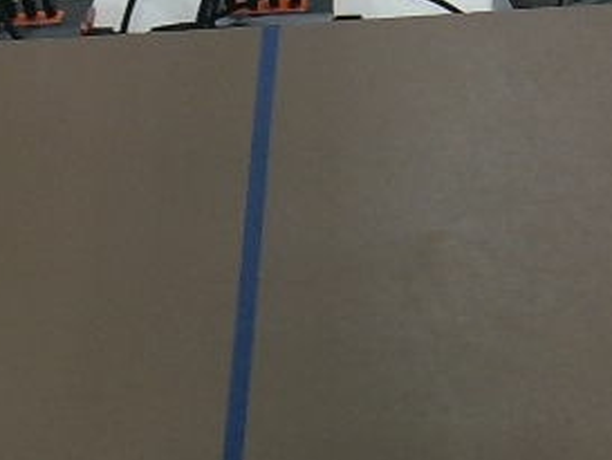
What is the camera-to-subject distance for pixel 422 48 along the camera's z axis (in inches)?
23.18

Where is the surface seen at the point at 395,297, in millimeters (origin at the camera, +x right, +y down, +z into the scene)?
(44, 34, 523)

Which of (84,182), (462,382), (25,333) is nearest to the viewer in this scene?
(462,382)

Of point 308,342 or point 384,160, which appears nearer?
point 308,342

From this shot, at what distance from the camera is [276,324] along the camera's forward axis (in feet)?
1.71

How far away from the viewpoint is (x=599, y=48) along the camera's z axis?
577mm

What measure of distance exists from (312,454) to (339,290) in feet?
0.28

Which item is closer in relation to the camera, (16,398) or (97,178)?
(16,398)

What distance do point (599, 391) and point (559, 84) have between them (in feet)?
0.56

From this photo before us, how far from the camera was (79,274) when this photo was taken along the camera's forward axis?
54.6 centimetres

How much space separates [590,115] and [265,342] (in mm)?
208

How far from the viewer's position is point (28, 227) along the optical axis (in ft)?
1.84

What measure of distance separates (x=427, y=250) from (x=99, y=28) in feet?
1.07

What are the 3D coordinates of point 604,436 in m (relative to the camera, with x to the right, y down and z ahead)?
(0.135, 0.095, 0.482)

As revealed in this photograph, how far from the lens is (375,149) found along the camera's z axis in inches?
22.15

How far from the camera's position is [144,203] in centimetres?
56.2

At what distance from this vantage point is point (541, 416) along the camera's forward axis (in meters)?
0.49

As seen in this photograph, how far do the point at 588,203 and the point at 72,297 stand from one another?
0.27m

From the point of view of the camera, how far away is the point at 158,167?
1.874ft

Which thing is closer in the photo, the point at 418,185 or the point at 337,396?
the point at 337,396

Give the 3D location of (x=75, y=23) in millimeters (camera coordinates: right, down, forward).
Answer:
(-161, -144, 718)

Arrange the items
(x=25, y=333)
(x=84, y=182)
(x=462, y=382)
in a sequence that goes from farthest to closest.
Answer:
(x=84, y=182) > (x=25, y=333) > (x=462, y=382)

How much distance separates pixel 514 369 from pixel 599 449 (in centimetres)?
5.2
